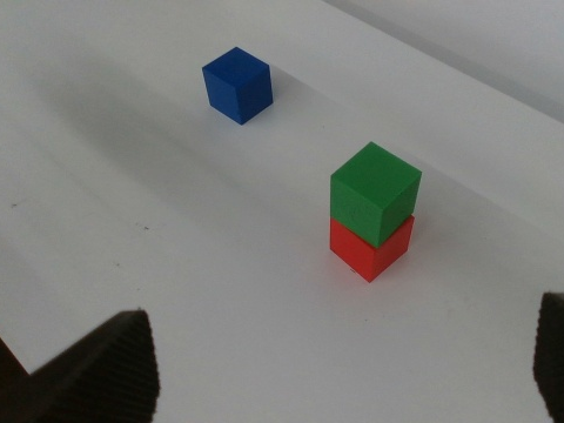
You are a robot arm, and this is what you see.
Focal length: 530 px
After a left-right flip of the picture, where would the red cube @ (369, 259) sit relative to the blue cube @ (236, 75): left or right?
left
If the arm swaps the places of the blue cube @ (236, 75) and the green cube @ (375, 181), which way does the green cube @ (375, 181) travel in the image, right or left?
left
